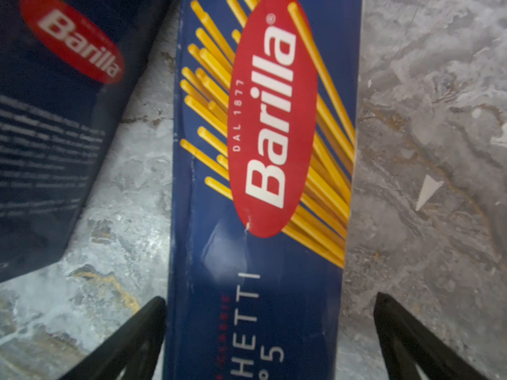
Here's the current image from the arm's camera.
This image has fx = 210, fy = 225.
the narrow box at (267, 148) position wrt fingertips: Left: 0.2cm, then up: 6.6cm, then forward: 0.9cm
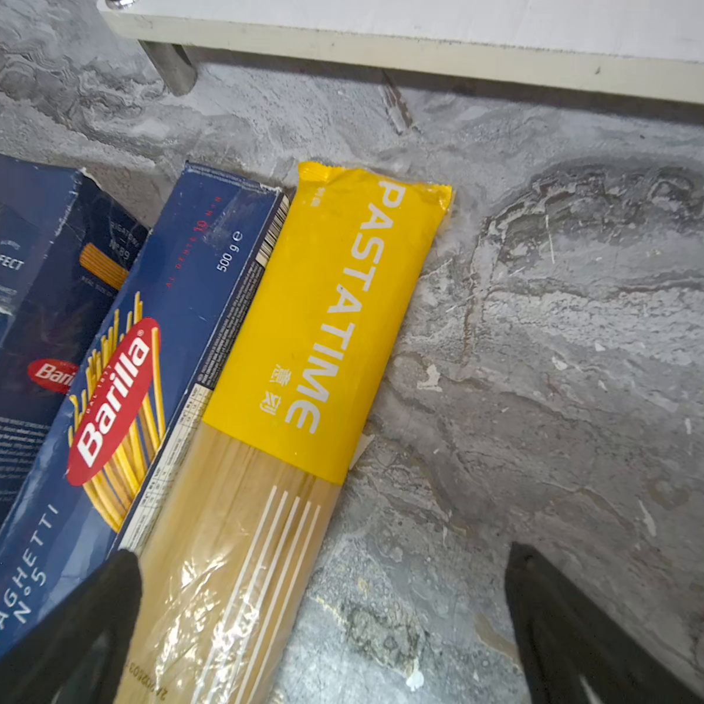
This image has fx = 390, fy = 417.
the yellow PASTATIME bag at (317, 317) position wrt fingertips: Left: 0.4cm, then up: 1.2cm, then forward: 11.9cm
